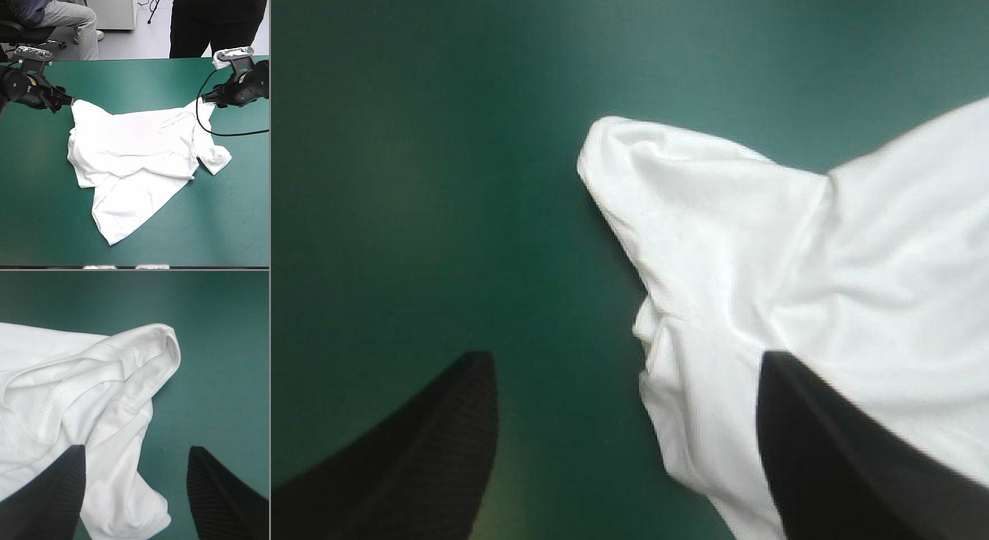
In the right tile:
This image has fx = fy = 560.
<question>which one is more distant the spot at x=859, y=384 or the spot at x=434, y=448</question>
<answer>spot at x=859, y=384</answer>
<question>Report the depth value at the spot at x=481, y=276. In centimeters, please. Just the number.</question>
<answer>37.0</answer>
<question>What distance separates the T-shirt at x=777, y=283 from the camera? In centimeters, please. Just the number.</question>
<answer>33.4</answer>
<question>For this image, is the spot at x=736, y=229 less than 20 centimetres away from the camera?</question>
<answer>no</answer>
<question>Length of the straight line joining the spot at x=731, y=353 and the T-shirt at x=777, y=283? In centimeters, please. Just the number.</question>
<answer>5.0</answer>
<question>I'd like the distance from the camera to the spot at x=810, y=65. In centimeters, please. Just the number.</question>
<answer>37.6</answer>
